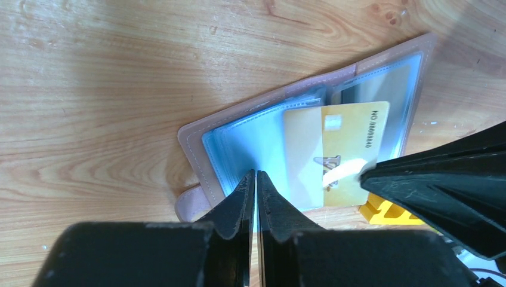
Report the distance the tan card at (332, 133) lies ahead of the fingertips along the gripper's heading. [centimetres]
Estimated 1.6 centimetres.

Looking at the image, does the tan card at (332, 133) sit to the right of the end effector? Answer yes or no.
yes

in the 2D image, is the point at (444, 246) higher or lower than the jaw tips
The point at (444, 246) is lower in the 2D image.

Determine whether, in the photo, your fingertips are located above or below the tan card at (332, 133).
The fingertips appear below the tan card at (332, 133) in the photo.

